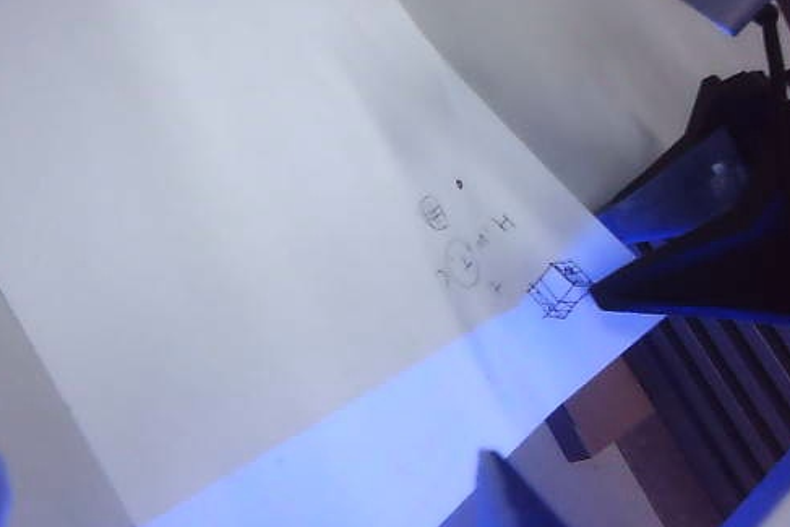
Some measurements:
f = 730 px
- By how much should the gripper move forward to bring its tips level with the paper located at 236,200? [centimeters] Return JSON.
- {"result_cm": 15.3}
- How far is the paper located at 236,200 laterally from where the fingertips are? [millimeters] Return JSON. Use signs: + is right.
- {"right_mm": -18}
